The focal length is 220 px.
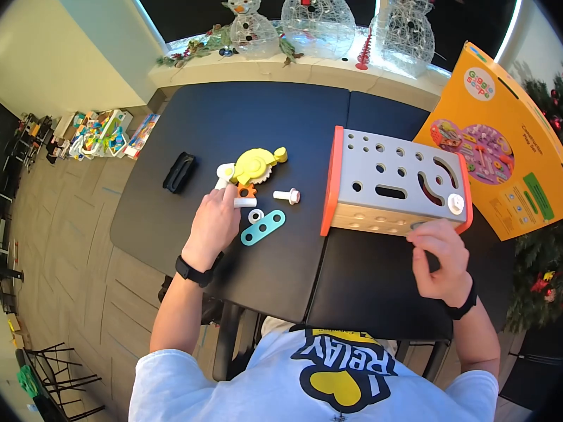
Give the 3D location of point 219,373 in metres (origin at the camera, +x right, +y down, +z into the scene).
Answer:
(-0.149, 0.405, 0.406)

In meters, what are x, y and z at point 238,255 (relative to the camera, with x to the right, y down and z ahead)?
(-0.091, 0.094, 0.445)

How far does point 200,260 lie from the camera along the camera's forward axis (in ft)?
1.083

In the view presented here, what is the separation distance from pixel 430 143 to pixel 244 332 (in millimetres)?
752

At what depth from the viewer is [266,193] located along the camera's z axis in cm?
47.1

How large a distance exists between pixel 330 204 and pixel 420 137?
341 millimetres

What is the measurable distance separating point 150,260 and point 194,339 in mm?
263

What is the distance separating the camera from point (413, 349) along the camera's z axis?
34.49 inches

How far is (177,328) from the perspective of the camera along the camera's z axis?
0.994 feet

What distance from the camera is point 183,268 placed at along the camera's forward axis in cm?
32.1

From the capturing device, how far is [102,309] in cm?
118.9

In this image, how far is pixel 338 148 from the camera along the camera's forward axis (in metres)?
0.301

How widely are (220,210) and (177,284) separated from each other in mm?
148

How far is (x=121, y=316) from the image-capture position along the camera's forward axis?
1.192 m

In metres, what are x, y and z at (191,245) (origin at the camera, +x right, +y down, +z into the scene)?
(-0.151, 0.059, 0.341)

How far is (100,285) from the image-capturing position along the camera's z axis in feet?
4.137

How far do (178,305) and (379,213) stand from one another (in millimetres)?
354

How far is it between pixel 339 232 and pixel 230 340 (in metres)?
0.356
